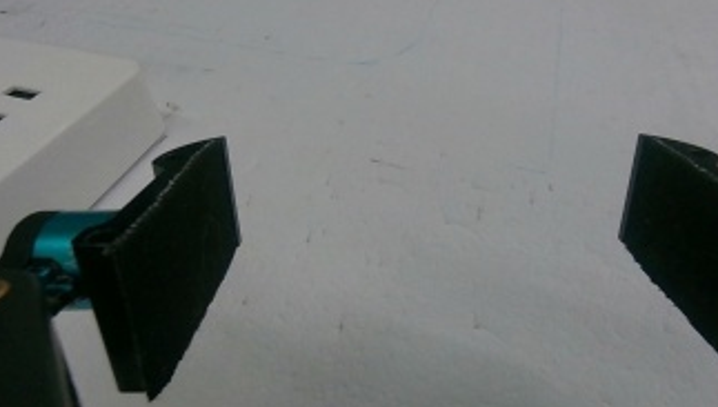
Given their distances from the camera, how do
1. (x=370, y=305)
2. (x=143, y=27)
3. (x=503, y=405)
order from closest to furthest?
(x=503, y=405) < (x=370, y=305) < (x=143, y=27)

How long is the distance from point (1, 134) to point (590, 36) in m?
0.260

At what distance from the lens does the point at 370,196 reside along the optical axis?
0.560 ft

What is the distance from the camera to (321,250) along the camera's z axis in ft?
0.508

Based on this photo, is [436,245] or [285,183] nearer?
[436,245]

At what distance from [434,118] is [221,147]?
0.120m

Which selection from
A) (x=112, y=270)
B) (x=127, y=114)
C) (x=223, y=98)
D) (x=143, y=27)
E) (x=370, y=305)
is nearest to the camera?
(x=112, y=270)

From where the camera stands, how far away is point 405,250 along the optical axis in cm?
15.4

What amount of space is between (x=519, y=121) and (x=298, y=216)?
10.1cm

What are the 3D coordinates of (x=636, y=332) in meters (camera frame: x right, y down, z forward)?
(0.078, 0.036, 0.131)

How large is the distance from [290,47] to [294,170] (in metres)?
0.093

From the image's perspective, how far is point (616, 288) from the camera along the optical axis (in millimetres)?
140

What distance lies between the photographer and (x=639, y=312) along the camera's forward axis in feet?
0.442

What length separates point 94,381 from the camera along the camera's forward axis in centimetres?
12.8

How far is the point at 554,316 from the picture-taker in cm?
13.5

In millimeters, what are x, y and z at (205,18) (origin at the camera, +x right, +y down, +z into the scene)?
(-84, -102, 270)

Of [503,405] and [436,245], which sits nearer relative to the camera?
[503,405]

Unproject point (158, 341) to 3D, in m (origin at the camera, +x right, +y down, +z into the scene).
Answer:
(-0.030, 0.021, 0.075)

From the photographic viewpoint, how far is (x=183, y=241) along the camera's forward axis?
0.083m

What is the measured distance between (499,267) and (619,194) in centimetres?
5.8

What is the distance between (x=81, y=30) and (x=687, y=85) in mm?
308

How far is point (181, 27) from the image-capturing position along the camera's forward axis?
26.3cm

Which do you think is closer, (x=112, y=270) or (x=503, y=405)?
(x=112, y=270)
